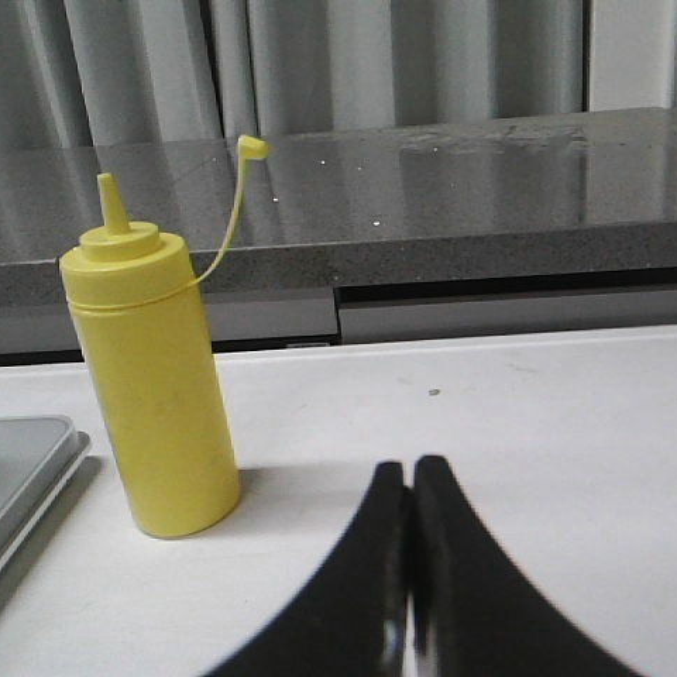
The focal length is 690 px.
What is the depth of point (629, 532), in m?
0.38
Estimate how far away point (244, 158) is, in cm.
32.7
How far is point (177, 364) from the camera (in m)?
0.36
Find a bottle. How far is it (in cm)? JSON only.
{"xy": [130, 282], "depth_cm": 33.5}
